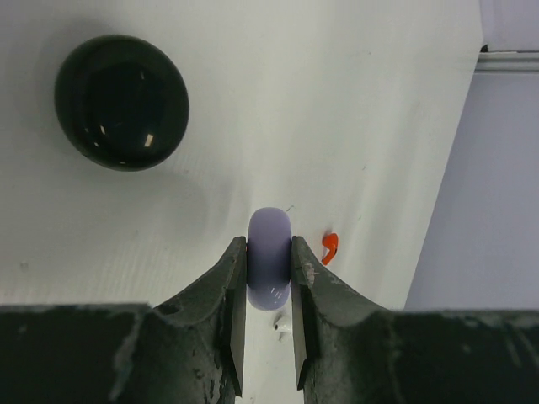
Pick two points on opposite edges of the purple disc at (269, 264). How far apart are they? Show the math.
Actual size ≈ 4.5 cm
Opposite edges: (269, 208), (269, 310)
Size in the image = 310 − 208 = 102 px
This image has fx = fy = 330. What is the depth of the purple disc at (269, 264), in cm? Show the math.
Depth = focal length × actual size / size in the image = 330 × 4.5 / 102 = 14.6 cm
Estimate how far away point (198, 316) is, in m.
0.068
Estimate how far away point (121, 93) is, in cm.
11.2
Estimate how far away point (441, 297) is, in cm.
67.8
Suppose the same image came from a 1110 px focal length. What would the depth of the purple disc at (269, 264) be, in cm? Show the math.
Depth = focal length × actual size / size in the image = 1110 × 4.5 / 102 = 49.0 cm
